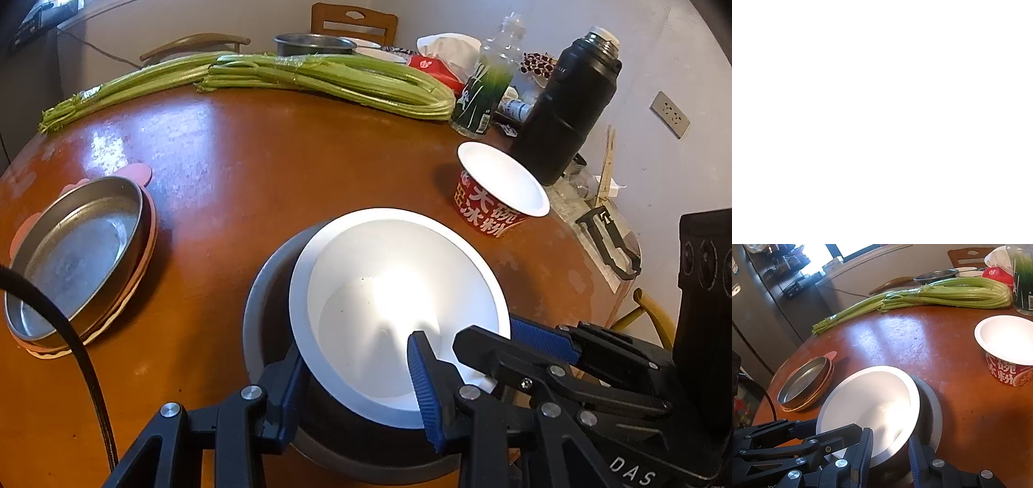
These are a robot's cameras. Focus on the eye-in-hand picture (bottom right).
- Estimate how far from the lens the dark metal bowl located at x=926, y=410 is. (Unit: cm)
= 13.1
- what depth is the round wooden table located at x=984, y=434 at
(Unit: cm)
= 12.8
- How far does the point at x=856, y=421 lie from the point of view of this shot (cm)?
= 17.9
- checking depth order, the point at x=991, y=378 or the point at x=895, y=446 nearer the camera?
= point at x=895, y=446
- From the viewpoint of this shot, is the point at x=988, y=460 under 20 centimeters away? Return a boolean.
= true
